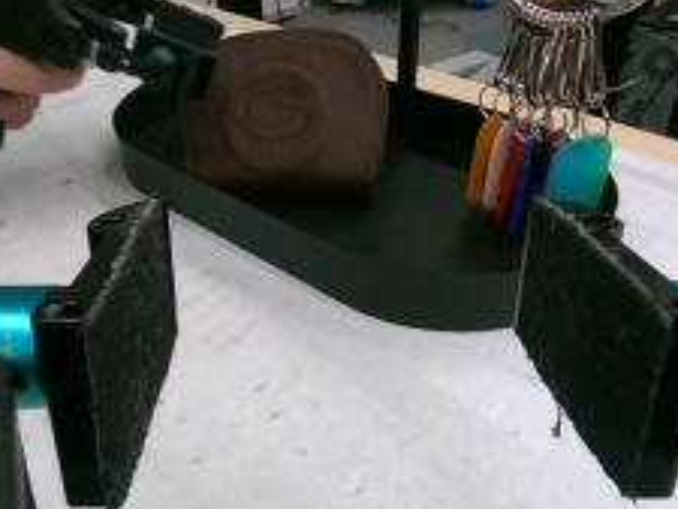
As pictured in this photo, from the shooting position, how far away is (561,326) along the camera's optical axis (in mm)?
105

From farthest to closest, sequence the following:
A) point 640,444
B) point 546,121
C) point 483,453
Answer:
point 546,121, point 483,453, point 640,444

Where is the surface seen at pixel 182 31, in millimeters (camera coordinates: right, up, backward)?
(-85, 120, -351)

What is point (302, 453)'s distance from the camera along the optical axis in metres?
0.23

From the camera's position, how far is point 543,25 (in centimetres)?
27.8

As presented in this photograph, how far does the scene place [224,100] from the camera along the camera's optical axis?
0.34 m

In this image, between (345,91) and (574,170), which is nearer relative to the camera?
(574,170)

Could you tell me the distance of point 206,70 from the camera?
1.048 ft

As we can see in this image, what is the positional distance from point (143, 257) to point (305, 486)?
0.456 ft

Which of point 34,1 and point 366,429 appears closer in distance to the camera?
point 366,429

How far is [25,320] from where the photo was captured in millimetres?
83

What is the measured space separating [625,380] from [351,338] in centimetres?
18.9

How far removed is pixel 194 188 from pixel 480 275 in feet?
0.49

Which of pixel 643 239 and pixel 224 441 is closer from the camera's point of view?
pixel 224 441

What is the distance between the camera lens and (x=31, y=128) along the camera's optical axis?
443mm

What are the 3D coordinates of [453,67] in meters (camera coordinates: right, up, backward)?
(0.319, 0.527, -1.901)

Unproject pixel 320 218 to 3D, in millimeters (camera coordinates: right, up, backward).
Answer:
(-10, 19, -343)

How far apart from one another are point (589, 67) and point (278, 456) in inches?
7.88

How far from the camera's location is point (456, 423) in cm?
23.6

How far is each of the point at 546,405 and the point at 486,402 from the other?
0.071 feet

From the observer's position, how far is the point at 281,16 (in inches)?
99.31

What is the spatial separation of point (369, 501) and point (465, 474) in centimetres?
3.4

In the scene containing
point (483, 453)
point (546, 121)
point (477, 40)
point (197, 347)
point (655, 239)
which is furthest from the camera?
point (477, 40)
